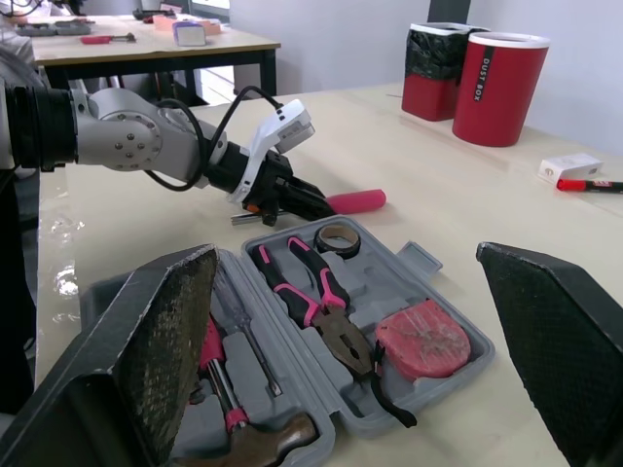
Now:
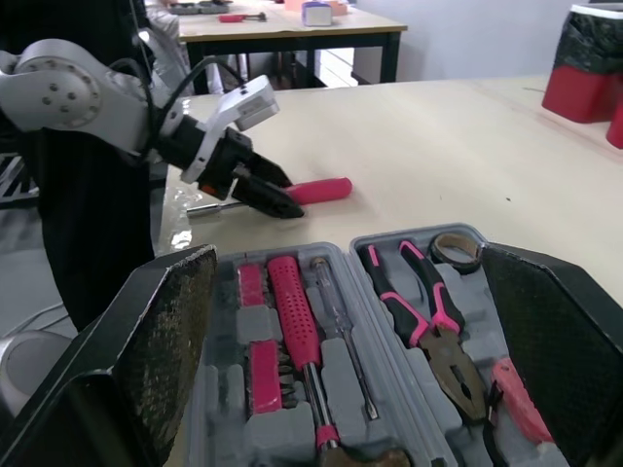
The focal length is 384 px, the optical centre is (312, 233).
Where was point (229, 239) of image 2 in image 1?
[119, 261]
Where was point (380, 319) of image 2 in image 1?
[275, 309]
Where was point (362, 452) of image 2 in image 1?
[270, 425]
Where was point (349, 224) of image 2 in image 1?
[241, 230]
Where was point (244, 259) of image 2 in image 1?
hidden
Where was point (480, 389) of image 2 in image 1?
[366, 350]
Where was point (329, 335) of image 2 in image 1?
[229, 331]
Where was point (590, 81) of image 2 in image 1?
[434, 86]
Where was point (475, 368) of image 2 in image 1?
[361, 334]
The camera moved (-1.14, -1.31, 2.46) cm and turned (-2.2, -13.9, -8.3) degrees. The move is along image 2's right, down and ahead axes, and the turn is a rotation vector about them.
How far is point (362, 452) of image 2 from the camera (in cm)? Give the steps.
Same point in image 1: (270, 425)
Lens distortion: small
Corrected for the turn = (270, 425) rotated by (2.2, 13.9, 8.3) degrees = (337, 405)
Disparity in y = 405 - 452 = -47 px
Pixels from centre = 405 - 233 = 172 px
Depth = (focal length * move down - pixels from centre * move ahead) / disparity = (384 * (-1.31) - 172 * 2.46) / (-47) = (-503.04 - 423.12) / (-47) = -926.16 / (-47) = 19.7 cm
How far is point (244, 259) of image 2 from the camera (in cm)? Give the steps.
Same point in image 1: hidden, so can't triangulate
Depth ≈ 30.5 cm
